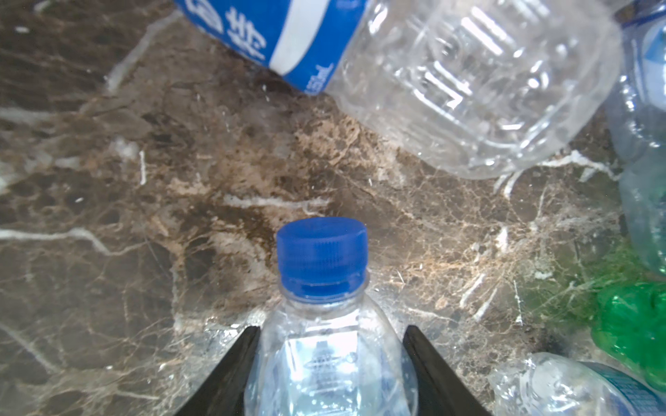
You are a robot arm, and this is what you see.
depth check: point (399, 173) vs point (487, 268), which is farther point (487, 268)
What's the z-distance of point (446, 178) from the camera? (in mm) ~128 millimetres
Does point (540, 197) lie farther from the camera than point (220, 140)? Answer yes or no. yes
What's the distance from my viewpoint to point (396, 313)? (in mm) ~133 millimetres
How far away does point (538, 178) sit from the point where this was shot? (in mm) ~144 millimetres
